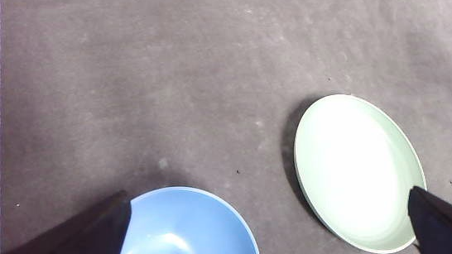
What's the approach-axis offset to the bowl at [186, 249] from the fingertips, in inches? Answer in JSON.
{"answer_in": 6.7}

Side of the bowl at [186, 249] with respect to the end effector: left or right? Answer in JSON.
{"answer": "left"}

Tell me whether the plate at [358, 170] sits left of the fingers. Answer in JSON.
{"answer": false}

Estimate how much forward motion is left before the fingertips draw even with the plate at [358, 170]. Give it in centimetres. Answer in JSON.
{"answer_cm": 32.1}

